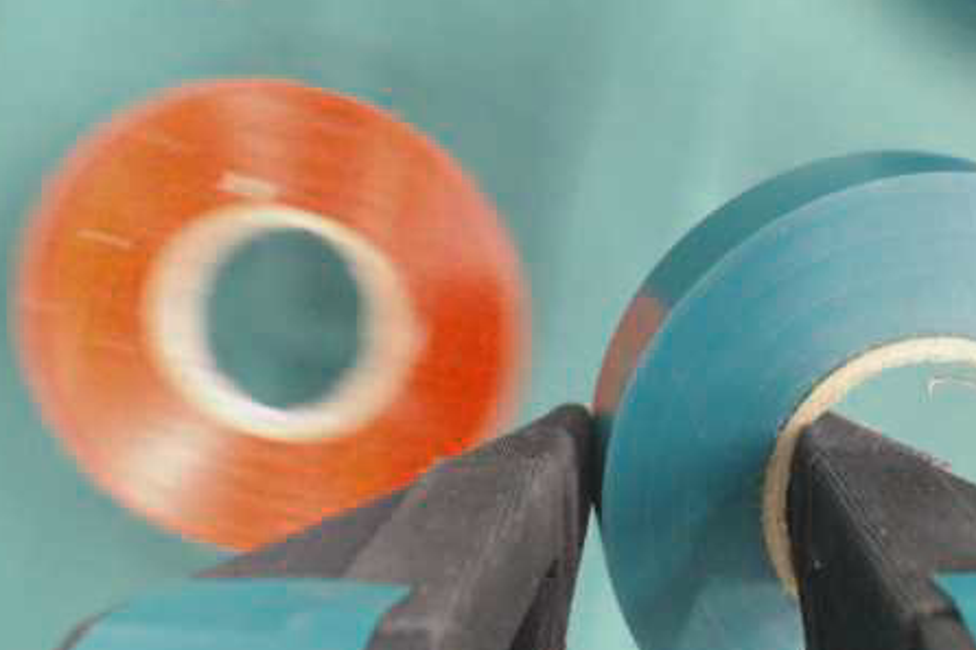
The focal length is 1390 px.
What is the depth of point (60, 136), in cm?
22.8
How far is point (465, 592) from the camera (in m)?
0.10
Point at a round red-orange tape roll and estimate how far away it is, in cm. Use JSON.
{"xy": [213, 167], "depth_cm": 21.9}
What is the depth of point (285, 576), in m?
0.11
